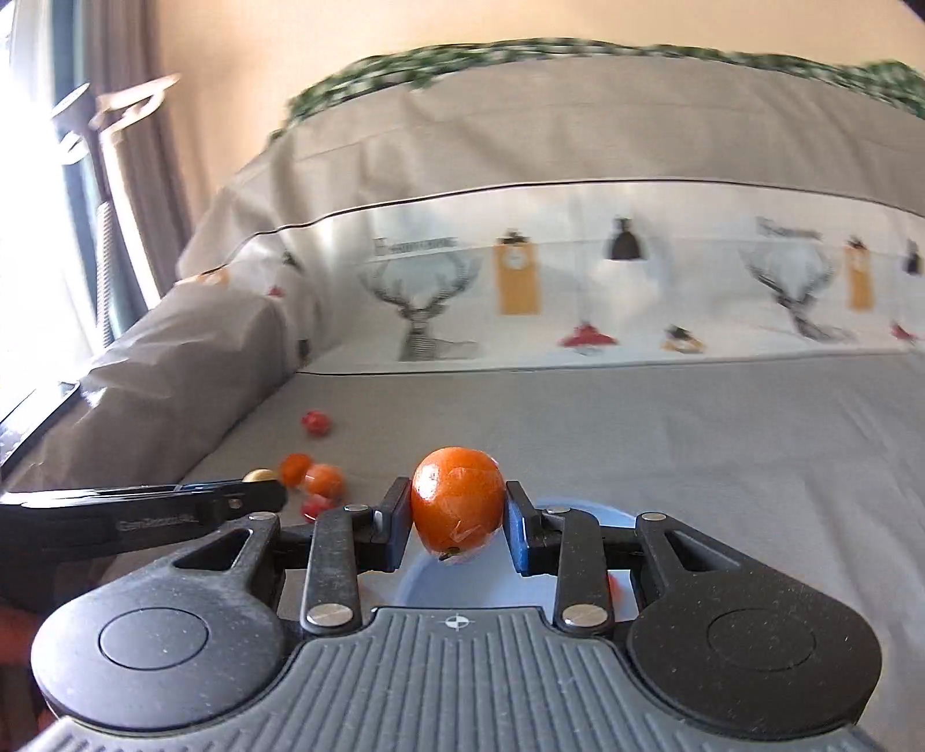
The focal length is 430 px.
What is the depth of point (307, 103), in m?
0.677
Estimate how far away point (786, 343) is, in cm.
48.8
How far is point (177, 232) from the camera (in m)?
0.876
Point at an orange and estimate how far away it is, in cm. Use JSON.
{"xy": [457, 486], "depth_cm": 12.7}
